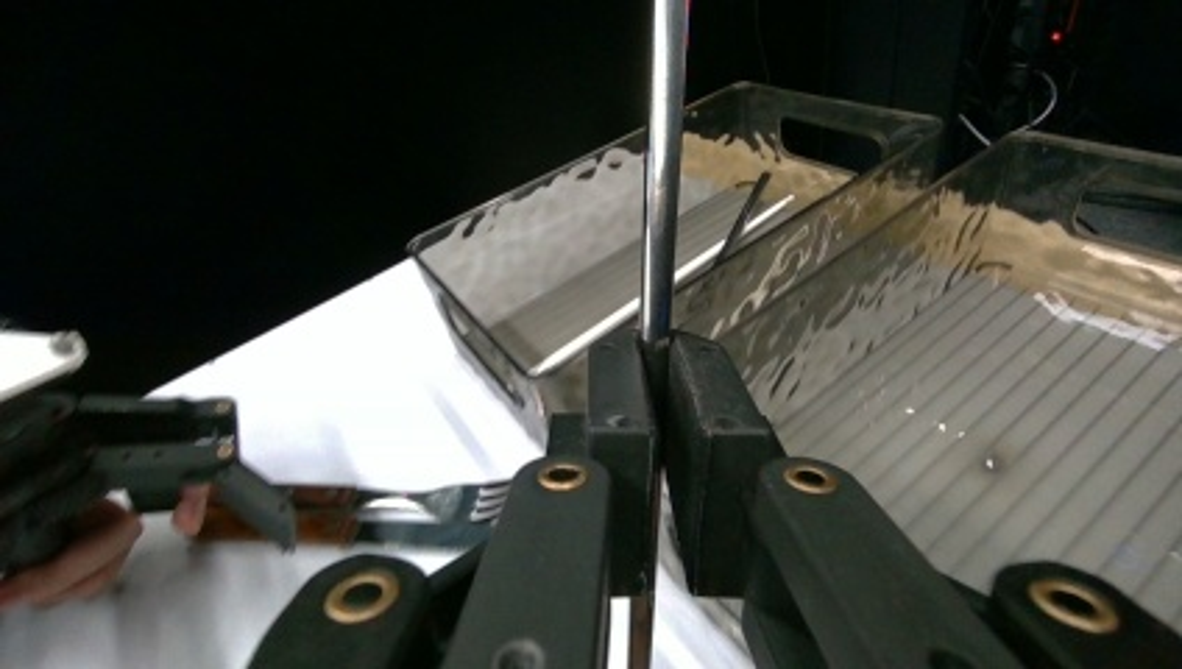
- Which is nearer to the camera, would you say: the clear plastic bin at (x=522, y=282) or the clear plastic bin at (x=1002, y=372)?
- The clear plastic bin at (x=1002, y=372), it seems.
